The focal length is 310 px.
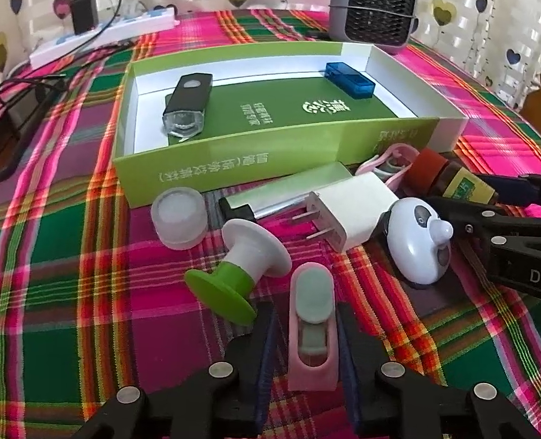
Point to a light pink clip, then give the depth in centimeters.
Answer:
(313, 327), 10.4 centimeters

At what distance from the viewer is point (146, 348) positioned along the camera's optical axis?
114 mm

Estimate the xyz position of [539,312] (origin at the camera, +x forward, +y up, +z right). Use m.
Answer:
(0.124, -0.055, 0.160)

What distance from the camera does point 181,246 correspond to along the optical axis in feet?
0.470

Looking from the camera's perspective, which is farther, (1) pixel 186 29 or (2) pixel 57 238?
(1) pixel 186 29

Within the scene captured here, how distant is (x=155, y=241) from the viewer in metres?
0.148

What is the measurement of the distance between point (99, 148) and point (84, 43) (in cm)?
31.1

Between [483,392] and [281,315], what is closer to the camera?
[483,392]

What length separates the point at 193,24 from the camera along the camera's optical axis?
41.3 centimetres

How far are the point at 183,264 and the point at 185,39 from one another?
34.8cm

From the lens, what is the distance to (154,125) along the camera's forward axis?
0.209 metres

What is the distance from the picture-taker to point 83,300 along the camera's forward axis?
125 millimetres

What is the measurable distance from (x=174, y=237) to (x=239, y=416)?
9.2cm

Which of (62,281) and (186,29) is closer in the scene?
(62,281)

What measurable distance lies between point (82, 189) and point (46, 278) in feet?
0.208

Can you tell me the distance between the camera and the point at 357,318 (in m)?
0.126

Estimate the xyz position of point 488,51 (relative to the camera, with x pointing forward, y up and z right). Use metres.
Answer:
(0.647, 0.528, 0.638)

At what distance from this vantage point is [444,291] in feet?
0.443
